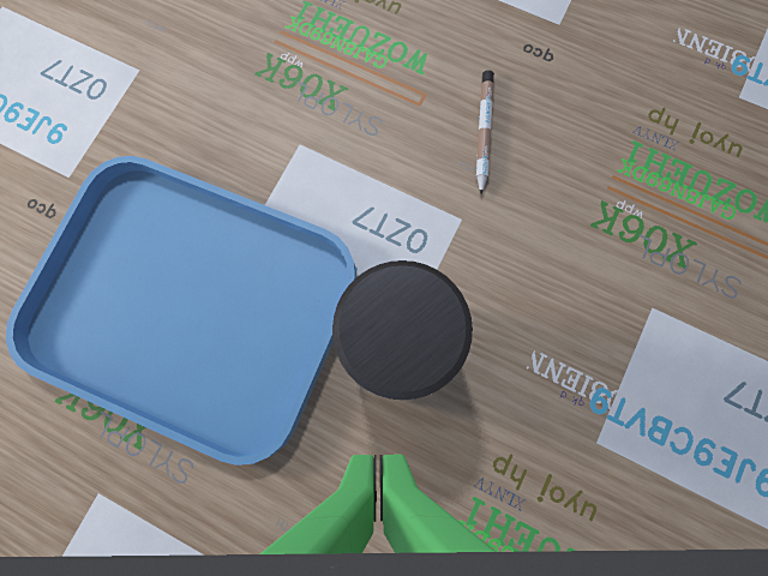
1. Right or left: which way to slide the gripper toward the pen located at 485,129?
right
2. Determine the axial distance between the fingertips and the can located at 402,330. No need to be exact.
12 cm
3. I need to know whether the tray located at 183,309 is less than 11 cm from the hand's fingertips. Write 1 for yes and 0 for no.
0
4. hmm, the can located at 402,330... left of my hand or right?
right
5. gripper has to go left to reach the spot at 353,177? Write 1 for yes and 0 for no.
1
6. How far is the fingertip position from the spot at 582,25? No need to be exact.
42 cm
